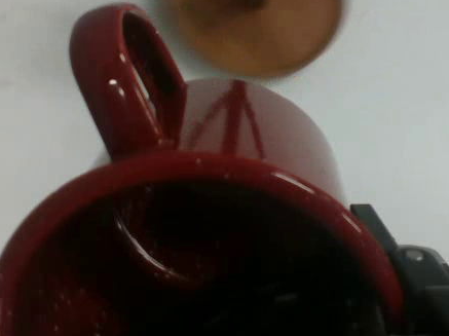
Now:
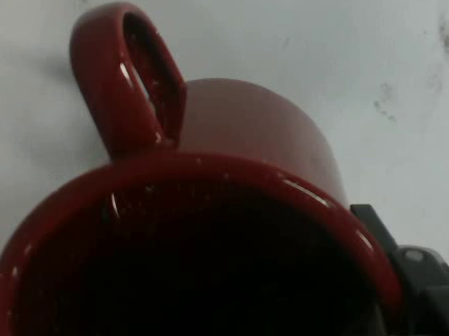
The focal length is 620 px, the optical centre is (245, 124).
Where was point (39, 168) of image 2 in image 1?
out of view
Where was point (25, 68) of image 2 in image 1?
out of view
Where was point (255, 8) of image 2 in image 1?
[2, 158]
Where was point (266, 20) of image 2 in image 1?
[8, 164]
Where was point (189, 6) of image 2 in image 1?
out of view
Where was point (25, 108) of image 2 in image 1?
out of view
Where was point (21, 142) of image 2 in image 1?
out of view
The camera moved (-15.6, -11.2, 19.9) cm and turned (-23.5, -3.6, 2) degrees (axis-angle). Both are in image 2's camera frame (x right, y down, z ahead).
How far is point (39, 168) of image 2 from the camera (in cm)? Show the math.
Match in image 1: out of view, so can't triangulate
Depth ≈ 25.2 cm
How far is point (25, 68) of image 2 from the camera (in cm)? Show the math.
Match in image 1: out of view, so can't triangulate
Depth ≈ 24.8 cm
